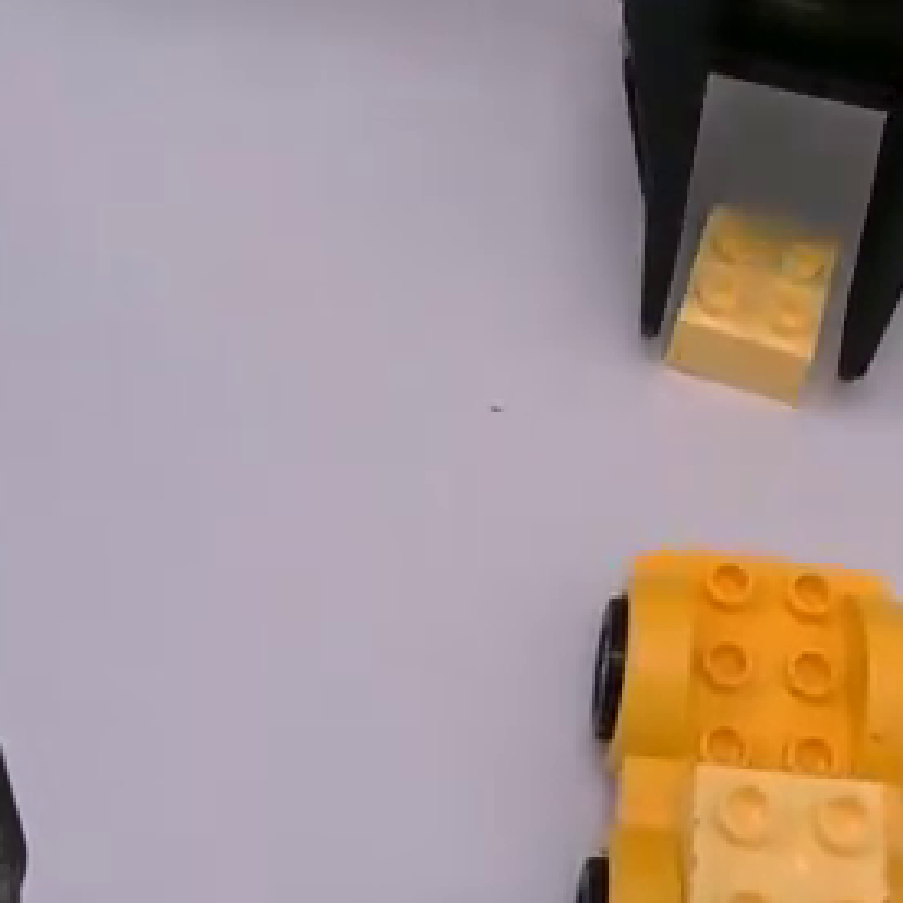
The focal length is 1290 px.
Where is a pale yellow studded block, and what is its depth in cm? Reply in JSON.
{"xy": [747, 332], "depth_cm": 28.5}
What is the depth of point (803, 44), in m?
0.28
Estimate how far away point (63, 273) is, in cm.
29.0
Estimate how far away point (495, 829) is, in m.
0.23
